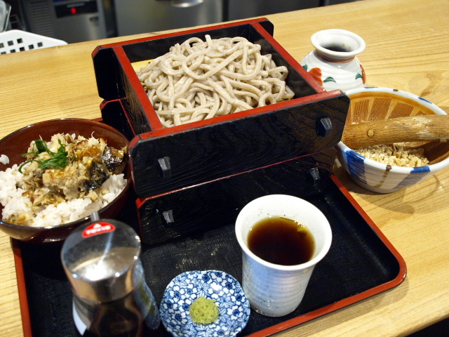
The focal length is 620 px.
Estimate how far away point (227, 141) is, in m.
0.504
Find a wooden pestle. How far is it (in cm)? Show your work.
Location: (398, 131)
Edges: (343, 137), (448, 126)
Size in the image = sqrt((448 - 343)^2 + (137 - 126)^2) = 106 px
Actual size ≈ 9.9 cm
Depth = focal length * actual size / size in the image = 620 * 9.9 / 106 = 57.9 cm
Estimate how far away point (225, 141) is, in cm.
50.4
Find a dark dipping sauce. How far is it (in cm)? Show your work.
Location: (281, 241)
Edges: (248, 234), (314, 248)
Size in the image = sqrt((314 - 248)^2 + (248 - 234)^2) = 67 px
Actual size ≈ 5.5 cm
Depth = focal length * actual size / size in the image = 620 * 5.5 / 67 = 50.9 cm
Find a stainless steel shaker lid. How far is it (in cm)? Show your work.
Location: (102, 260)
Edges: (101, 302), (104, 219)
Size in the image = sqrt((104 - 101)^2 + (302 - 219)^2) = 83 px
Actual size ≈ 5.5 cm
Depth = focal length * actual size / size in the image = 620 * 5.5 / 83 = 41.1 cm
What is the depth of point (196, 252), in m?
0.548
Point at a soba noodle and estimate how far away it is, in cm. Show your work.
Location: (212, 80)
Edges: (144, 86), (287, 73)
Size in the image = sqrt((287 - 144)^2 + (86 - 73)^2) = 144 px
Actual size ≈ 13.2 cm
Depth = focal length * actual size / size in the image = 620 * 13.2 / 144 = 56.8 cm
